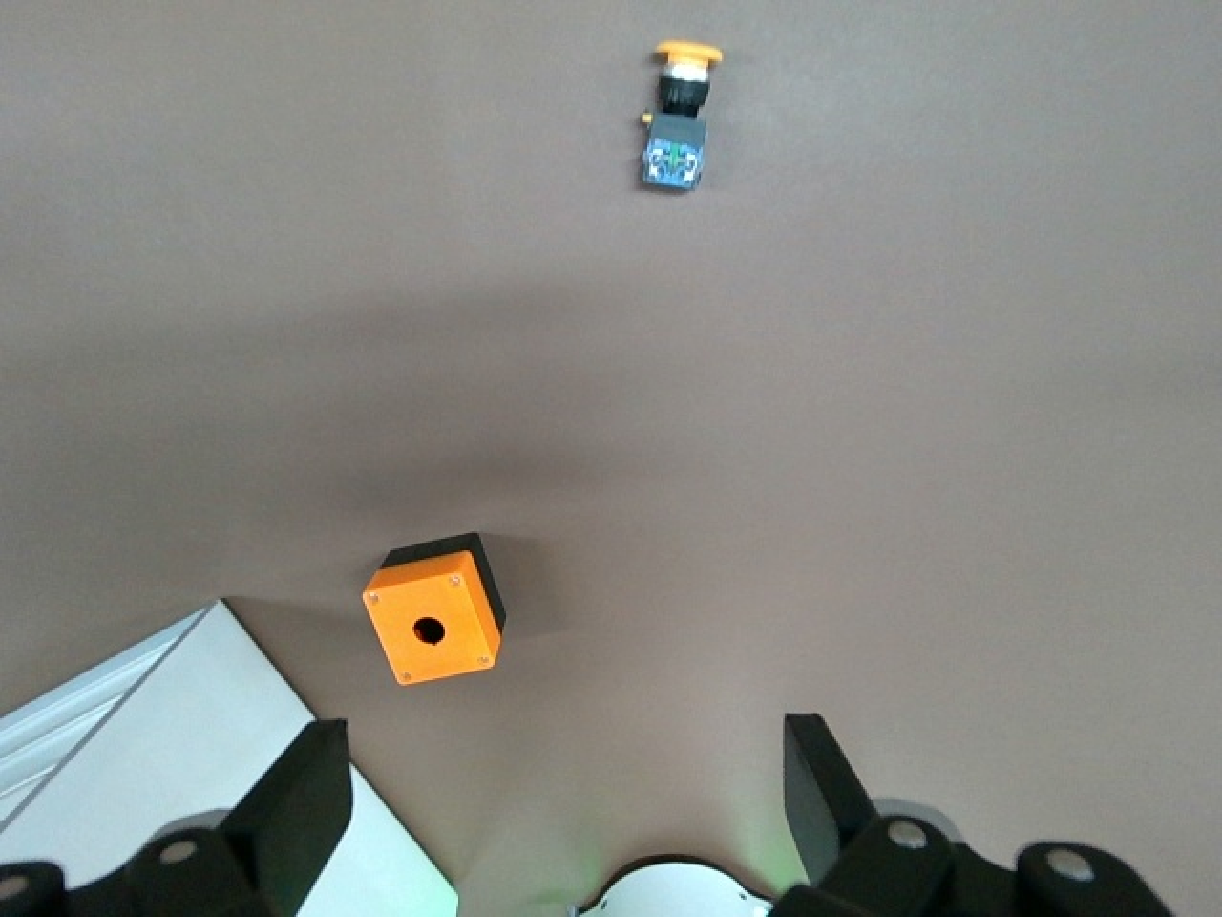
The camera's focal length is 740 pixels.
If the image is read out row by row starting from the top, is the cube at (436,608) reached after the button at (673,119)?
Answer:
Yes.
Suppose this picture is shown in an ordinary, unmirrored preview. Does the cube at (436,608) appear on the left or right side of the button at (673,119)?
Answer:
Left.
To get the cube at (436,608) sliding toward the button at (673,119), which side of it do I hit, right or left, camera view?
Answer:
Left.
